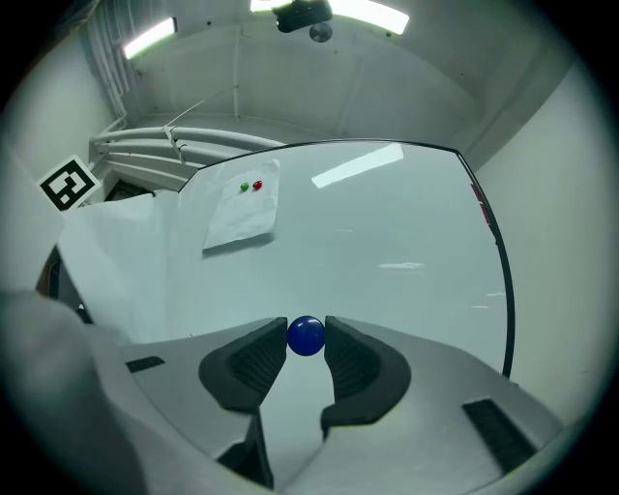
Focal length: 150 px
Camera distance of the point at [332, 225]?
~25.6 cm.
From where this photo was taken, how far away is the small blue round magnet at pixel [307, 336]?
~9.7 cm.
which is nearer, the point at [296, 197] or the point at [211, 179]
The point at [296, 197].
